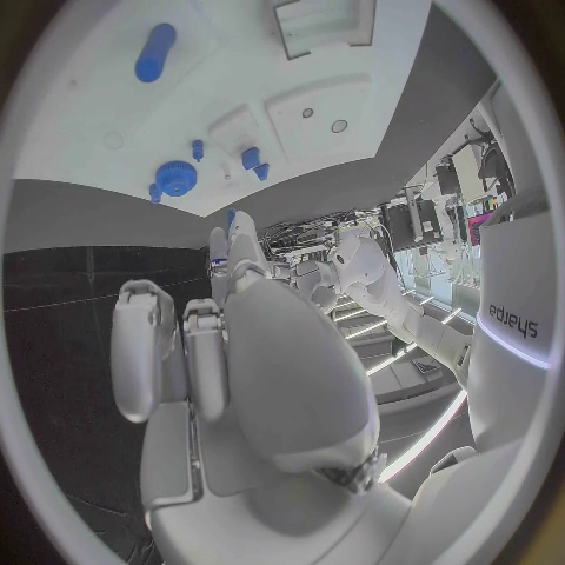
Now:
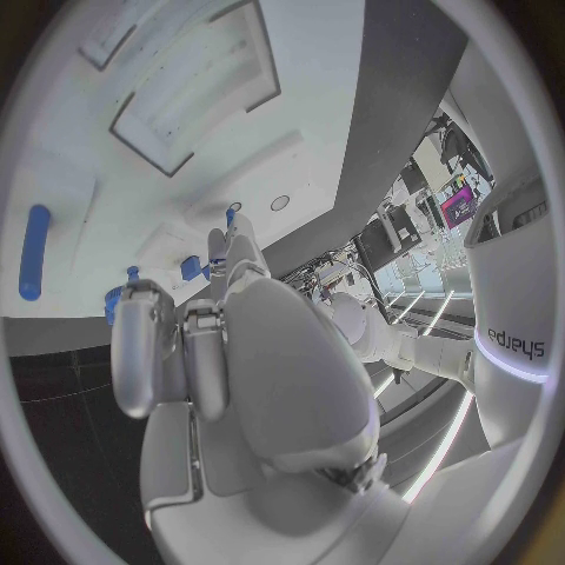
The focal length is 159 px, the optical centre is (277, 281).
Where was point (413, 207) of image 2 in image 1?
[442, 210]
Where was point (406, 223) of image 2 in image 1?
[432, 218]
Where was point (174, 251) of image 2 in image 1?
[245, 134]
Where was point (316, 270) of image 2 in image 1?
[339, 225]
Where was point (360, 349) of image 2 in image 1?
[375, 293]
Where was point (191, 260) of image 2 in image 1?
[253, 151]
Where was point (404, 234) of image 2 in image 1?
[427, 228]
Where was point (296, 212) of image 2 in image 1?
[346, 145]
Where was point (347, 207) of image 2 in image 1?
[385, 164]
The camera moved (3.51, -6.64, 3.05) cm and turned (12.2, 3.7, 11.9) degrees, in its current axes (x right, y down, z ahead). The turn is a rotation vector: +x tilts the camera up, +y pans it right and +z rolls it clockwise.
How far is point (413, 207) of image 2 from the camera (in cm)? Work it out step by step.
Same point in image 1: (442, 210)
Lens distortion: too large to triangulate
Estimated depth ≈ 216.5 cm
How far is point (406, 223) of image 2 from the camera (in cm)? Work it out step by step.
Same point in image 1: (432, 218)
Lens distortion: too large to triangulate
Estimated depth ≈ 109.8 cm
